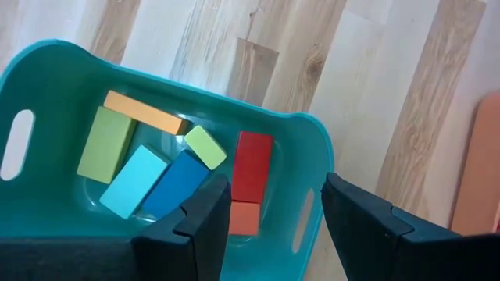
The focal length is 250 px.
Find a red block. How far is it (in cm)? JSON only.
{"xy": [254, 151], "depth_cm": 22.0}
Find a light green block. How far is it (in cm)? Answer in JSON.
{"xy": [110, 136], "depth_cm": 21.0}
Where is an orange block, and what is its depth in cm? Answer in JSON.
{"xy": [245, 211], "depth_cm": 21.8}
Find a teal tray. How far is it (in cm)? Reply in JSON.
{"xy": [56, 80], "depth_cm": 17.1}
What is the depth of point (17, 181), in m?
0.171
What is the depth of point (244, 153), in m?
0.219
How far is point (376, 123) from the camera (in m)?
0.245
